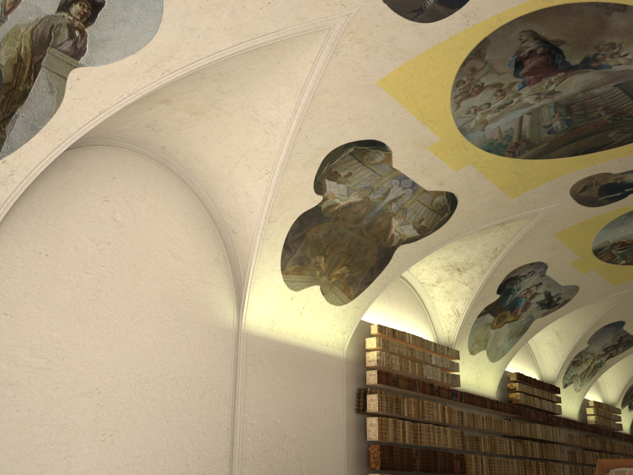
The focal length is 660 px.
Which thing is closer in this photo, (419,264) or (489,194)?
(489,194)

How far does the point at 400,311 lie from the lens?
642 inches

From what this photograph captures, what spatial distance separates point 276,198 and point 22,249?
13.5 feet

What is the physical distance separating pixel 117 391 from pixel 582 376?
20390mm

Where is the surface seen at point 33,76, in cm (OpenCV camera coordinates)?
(-334, -190, 766)

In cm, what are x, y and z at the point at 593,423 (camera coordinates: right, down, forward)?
(1063, 714, 2562)

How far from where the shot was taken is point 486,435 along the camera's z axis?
1860 cm

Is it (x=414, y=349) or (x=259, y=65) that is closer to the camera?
(x=259, y=65)

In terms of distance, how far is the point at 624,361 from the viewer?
28177mm

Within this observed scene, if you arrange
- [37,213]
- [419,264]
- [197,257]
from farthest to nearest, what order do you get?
[419,264], [197,257], [37,213]

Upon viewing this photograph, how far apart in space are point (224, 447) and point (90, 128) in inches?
216

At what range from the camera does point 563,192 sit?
14.0 m

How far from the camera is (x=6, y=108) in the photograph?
7682 mm

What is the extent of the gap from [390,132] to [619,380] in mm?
22783

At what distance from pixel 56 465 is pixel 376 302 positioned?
872cm

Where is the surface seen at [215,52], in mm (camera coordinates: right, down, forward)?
(-1319, -2403, 8555)

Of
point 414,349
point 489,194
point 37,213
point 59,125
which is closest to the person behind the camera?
point 59,125

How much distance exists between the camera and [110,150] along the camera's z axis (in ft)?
32.8

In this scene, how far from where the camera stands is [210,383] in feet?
35.0

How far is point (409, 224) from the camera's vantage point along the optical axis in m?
13.3

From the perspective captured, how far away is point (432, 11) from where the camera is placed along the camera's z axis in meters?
8.80

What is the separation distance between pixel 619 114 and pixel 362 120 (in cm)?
442
